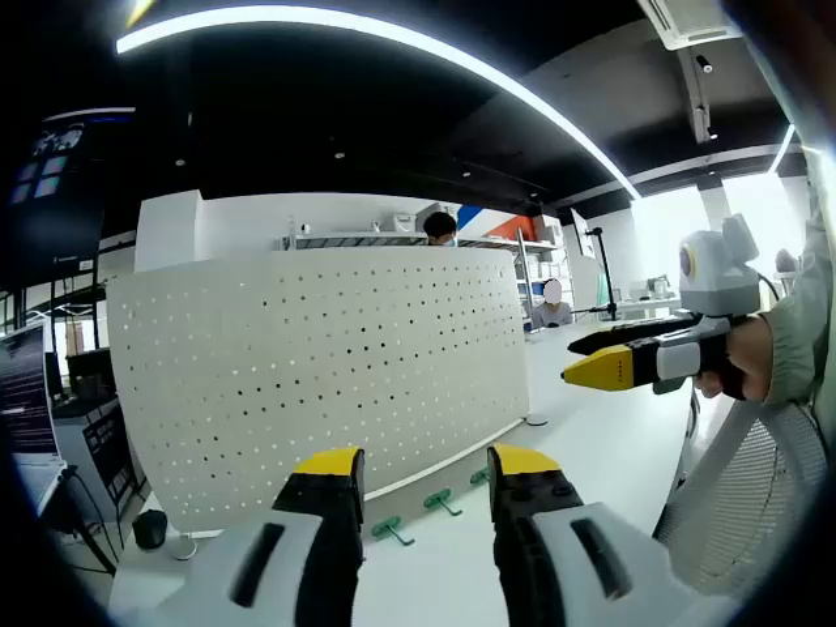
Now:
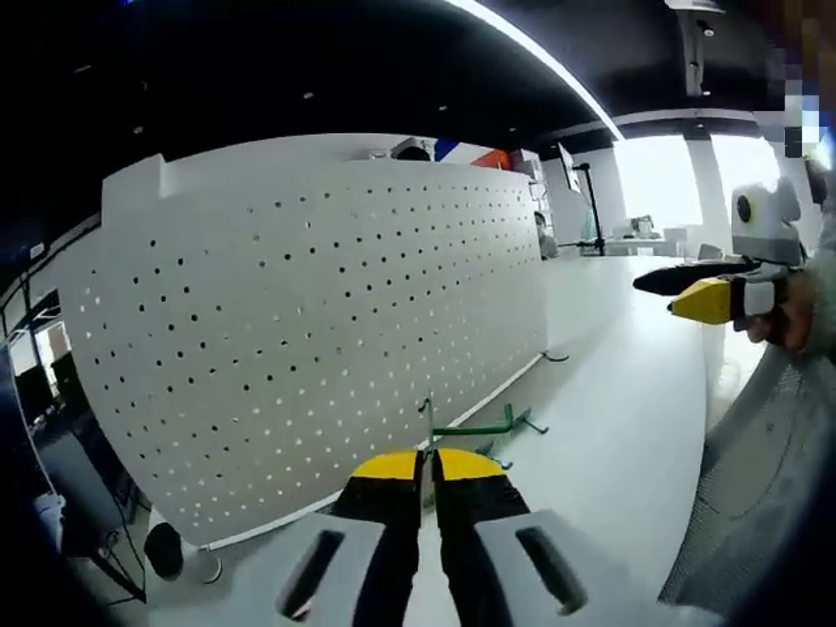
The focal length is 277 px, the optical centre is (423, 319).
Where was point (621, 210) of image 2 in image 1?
[638, 272]
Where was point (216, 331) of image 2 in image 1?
[226, 367]
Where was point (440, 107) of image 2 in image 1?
[464, 174]
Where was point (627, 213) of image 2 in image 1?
[644, 274]
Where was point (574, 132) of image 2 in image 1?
[592, 195]
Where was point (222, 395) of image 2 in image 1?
[226, 414]
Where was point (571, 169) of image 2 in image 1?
[584, 234]
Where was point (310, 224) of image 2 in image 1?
[308, 296]
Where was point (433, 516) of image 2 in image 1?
[383, 541]
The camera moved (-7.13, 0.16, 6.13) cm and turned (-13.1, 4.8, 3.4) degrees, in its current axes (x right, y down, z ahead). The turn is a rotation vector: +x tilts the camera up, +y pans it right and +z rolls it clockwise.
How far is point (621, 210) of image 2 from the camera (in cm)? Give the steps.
Same point in image 1: (638, 272)
Lens distortion: too large to triangulate
Estimated depth ≈ 390.8 cm
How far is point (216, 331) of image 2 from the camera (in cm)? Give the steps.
Same point in image 1: (226, 367)
Lens distortion: too large to triangulate
Estimated depth ≈ 19.4 cm
